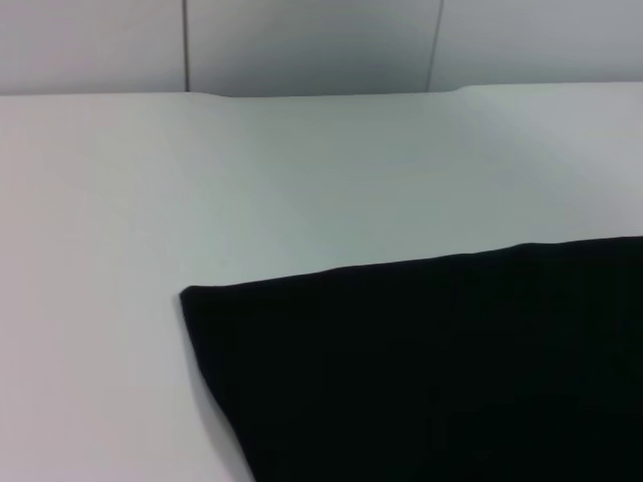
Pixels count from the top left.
How far does the black shirt located at (432, 371) lie from the point of view of this shot? Reply in plain English.
The depth is 36.6 centimeters.

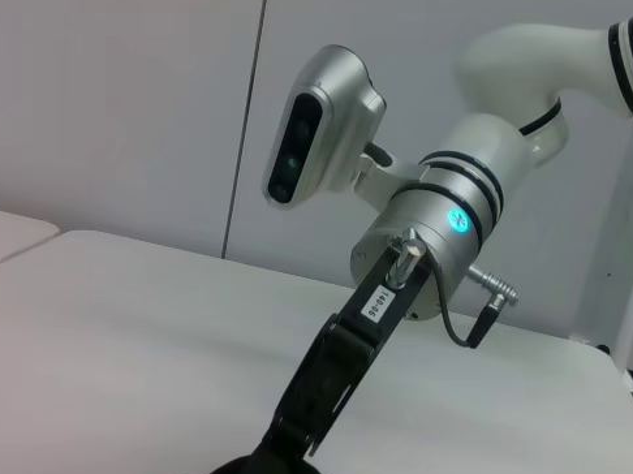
How far does the point at (146, 182) lie from the point of view of this shot? Reply in plain English.
The depth is 85.0 centimeters.

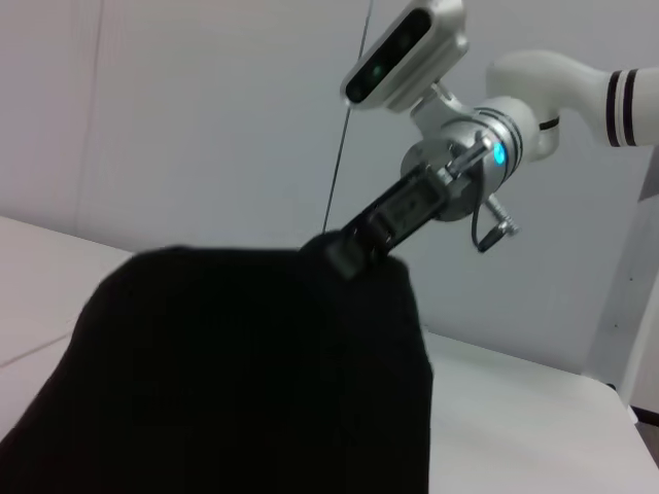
How far does the point at (626, 423) lie from the point of view of this shot? Reply in plain English.
The depth is 69.0 centimeters.

